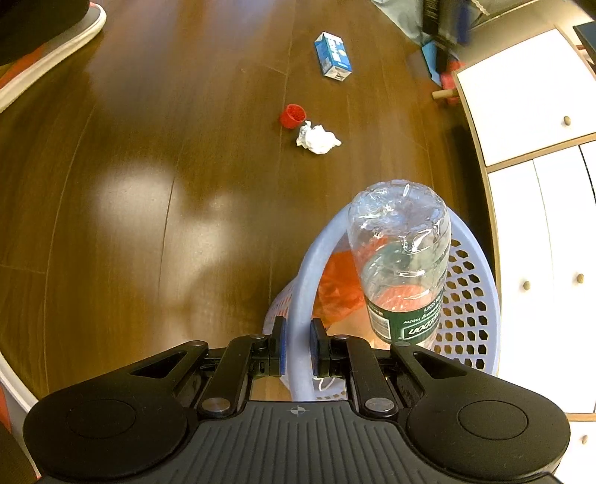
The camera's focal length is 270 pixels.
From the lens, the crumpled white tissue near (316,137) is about 411 mm away.
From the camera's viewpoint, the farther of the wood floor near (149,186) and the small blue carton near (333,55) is the small blue carton.
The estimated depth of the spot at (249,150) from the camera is 373 mm.
